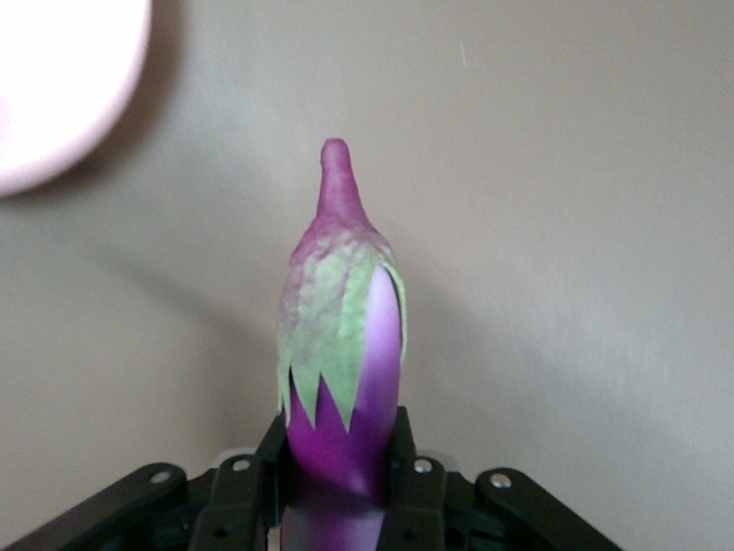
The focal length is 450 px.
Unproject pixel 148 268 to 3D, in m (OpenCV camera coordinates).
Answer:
(-0.124, -0.007, 0.248)

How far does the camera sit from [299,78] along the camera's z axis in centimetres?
23.6

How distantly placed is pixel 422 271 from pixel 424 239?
1.8 cm

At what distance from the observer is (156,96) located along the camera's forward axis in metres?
0.235

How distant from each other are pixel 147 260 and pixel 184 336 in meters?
0.048

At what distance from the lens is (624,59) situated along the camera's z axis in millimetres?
241

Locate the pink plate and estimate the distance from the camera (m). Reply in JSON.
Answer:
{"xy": [57, 82], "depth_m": 0.224}

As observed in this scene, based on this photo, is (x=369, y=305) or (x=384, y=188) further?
(x=384, y=188)

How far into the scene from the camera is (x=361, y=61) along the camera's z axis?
236 millimetres

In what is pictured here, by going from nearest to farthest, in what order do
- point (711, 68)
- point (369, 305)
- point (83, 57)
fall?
point (369, 305), point (83, 57), point (711, 68)

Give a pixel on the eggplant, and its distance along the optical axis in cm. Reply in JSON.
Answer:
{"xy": [344, 344], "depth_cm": 11.3}

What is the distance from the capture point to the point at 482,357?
26.3 cm

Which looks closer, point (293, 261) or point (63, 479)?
point (293, 261)

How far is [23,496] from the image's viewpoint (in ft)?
0.864

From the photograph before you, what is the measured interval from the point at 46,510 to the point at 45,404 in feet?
0.219

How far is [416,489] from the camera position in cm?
10.5

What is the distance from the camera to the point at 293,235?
248 mm

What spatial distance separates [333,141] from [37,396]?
237 mm

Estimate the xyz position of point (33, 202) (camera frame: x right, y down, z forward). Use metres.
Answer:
(-0.184, -0.042, 0.240)
